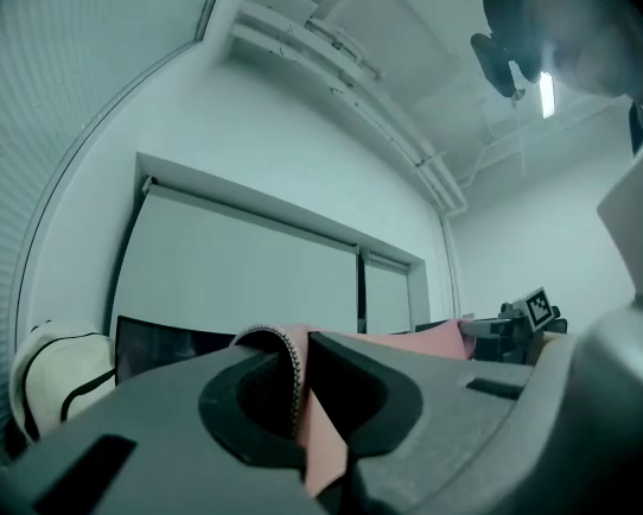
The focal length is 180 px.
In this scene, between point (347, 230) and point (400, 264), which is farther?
point (400, 264)

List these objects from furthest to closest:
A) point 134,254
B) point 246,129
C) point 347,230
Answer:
1. point 347,230
2. point 246,129
3. point 134,254

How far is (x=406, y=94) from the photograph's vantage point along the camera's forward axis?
5.185ft

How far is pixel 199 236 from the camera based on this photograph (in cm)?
67.7

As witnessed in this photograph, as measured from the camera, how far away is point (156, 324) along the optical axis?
0.291m

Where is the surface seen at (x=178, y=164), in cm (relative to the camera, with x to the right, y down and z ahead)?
(-56.6, -37.1, 53.1)

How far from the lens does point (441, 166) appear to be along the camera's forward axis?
176.2 centimetres

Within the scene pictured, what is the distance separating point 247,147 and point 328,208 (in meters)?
0.542

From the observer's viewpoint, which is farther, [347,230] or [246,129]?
[347,230]

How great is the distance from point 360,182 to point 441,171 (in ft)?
4.399

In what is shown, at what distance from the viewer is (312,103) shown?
1.232 metres

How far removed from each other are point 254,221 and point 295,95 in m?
1.175

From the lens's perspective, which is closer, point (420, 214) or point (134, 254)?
point (134, 254)

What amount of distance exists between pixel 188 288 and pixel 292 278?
1.645 ft

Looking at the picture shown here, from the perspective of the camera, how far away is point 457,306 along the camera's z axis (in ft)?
7.286

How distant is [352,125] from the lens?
61.42 inches

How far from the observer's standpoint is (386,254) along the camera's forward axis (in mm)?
1525

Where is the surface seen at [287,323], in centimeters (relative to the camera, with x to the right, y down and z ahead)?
(-16.4, 33.2, 86.3)

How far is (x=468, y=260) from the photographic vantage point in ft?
8.028

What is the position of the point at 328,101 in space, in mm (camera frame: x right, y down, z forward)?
(102, -1530, 1413)

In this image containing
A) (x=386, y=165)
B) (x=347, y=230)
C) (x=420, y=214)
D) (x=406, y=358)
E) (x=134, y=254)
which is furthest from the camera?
(x=420, y=214)

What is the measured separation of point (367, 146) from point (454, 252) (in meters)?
2.109

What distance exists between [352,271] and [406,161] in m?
1.757
